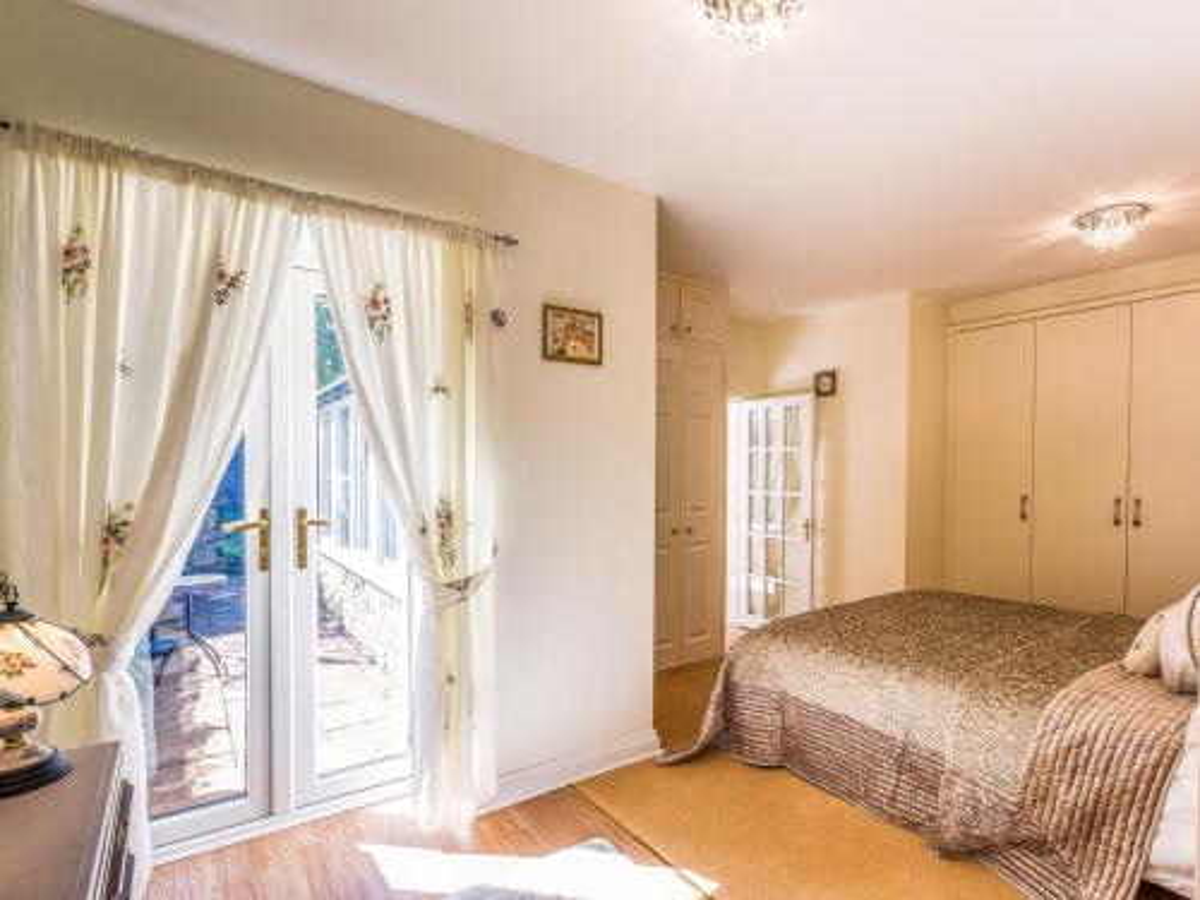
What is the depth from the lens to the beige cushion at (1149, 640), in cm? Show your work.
Edges: (1168, 605), (1152, 675)
Real size across the view ≈ 23.7 cm
Size in pixels = √((1168 - 1152)² + (675 - 605)²) = 72 px
Focal length ≈ 630 px
Distance = focal length · real size / size in pixels = 630 · 23.7 / 72 = 207.4 cm
